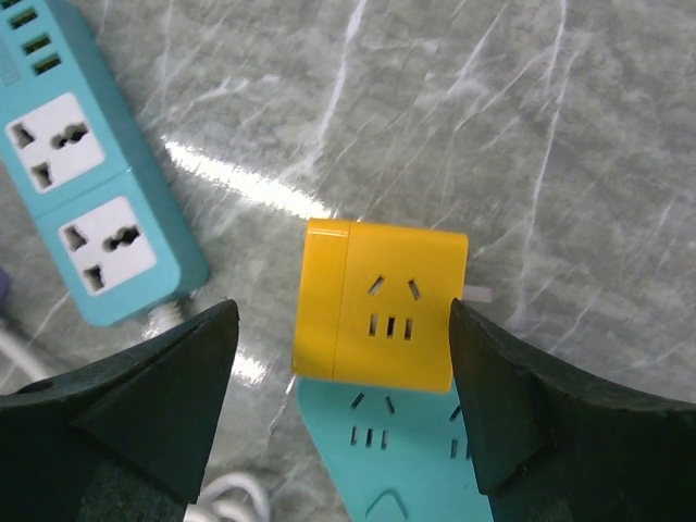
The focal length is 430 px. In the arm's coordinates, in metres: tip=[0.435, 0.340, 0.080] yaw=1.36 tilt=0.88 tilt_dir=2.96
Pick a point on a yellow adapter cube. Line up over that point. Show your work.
Yellow adapter cube: at (381, 285)
Spot straight below the gripper: (341, 310)
Offset right in the image ~ 0.013 m
Offset up in the image ~ 0.009 m
Image right, in the arm's axes = (cos(yaw), sin(yaw)) = (cos(1.36), sin(1.36)) = (0.209, 0.978)
Image up, in the arm's axes = (-sin(yaw), cos(yaw)) = (-0.978, 0.209)
Move = offset right * image right + offset up * image up = 0.013 * (0.209, 0.978) + 0.009 * (-0.978, 0.209) = (-0.006, 0.015) m
Goal = tip + move = (0.435, 0.340) + (-0.006, 0.015) = (0.429, 0.355) m
Distance to move = sqrt((-0.006)**2 + 0.015**2) = 0.016 m
Already lined up (within 0.02 m)? 0.016 < 0.02, so yes
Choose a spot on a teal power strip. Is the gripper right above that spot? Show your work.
Teal power strip: at (85, 173)
Spot straight below the gripper: (341, 310)
Offset right in the image ~ -0.113 m
Offset up in the image ~ 0.056 m
Image right, in the arm's axes = (cos(yaw), sin(yaw)) = (cos(1.36), sin(1.36)) = (0.209, 0.978)
Image up, in the arm's axes = (-sin(yaw), cos(yaw)) = (-0.978, 0.209)
Move = offset right * image right + offset up * image up = -0.113 * (0.209, 0.978) + 0.056 * (-0.978, 0.209) = (-0.078, -0.099) m
Goal = tip + move = (0.435, 0.340) + (-0.078, -0.099) = (0.357, 0.241) m
Distance to move = sqrt((-0.078)**2 + (-0.099)**2) = 0.126 m
Lined up (within 0.02 m)? 0.126 >= 0.02, so no
